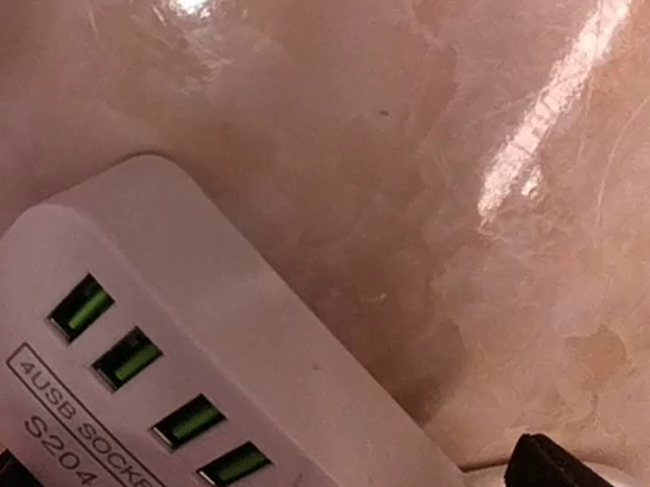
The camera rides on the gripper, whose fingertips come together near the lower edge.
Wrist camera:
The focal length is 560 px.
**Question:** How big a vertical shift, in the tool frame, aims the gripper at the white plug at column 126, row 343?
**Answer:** Up by 0.039 metres.

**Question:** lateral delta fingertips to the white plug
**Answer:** Left by 0.020 metres.

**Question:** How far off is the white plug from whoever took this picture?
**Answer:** 0.072 metres.

